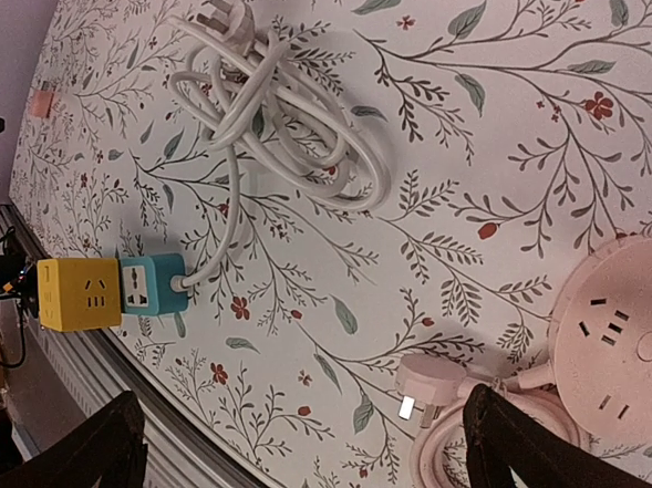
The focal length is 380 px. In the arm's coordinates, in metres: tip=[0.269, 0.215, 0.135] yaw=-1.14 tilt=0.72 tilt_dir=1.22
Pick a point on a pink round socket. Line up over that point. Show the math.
Pink round socket: at (607, 333)
Going straight down, the gripper lands at: (421, 320)
Error right in the image ≈ 0.099 m
Error up in the image ≈ 0.000 m
Image right, in the arm's axes = (cos(yaw), sin(yaw)) = (cos(-1.14), sin(-1.14)) = (0.418, -0.909)
Image up, in the arm's axes = (-sin(yaw), cos(yaw)) = (0.909, 0.418)
Move = error right × image right + error up × image up = 0.099 × (0.418, -0.909) + 0.000 × (0.909, 0.418) = (0.041, -0.090) m
New position = tip + move = (0.269, 0.215) + (0.041, -0.090) = (0.310, 0.125) m
Length of the move = √(0.041² + (-0.090)²) = 0.099 m
Lined up already (within 0.02 m)? 0.099 ≥ 0.02, so no
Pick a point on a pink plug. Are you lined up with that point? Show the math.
Pink plug: at (431, 385)
Going straight down, the gripper lands at: (421, 320)
Error right in the image ≈ 0.014 m
Error up in the image ≈ -0.024 m
Image right, in the arm's axes = (cos(yaw), sin(yaw)) = (cos(-1.14), sin(-1.14)) = (0.418, -0.909)
Image up, in the arm's axes = (-sin(yaw), cos(yaw)) = (0.909, 0.418)
Move = error right × image right + error up × image up = 0.014 × (0.418, -0.909) + (-0.024) × (0.909, 0.418) = (-0.016, -0.023) m
New position = tip + move = (0.269, 0.215) + (-0.016, -0.023) = (0.253, 0.192) m
Length of the move = √((-0.016)² + (-0.023)²) = 0.028 m
Lined up (within 0.02 m)? 0.028 ≥ 0.02, so no
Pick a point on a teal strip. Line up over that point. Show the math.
Teal strip: at (153, 284)
Going straight down, the gripper lands at: (421, 320)
Error right in the image ≈ -0.195 m
Error up in the image ≈ 0.015 m
Image right, in the arm's axes = (cos(yaw), sin(yaw)) = (cos(-1.14), sin(-1.14)) = (0.418, -0.909)
Image up, in the arm's axes = (-sin(yaw), cos(yaw)) = (0.909, 0.418)
Move = error right × image right + error up × image up = -0.195 × (0.418, -0.909) + 0.015 × (0.909, 0.418) = (-0.068, 0.184) m
New position = tip + move = (0.269, 0.215) + (-0.068, 0.184) = (0.201, 0.399) m
Length of the move = √((-0.068)² + 0.184²) = 0.196 m
Lined up already (within 0.02 m)? 0.196 ≥ 0.02, so no
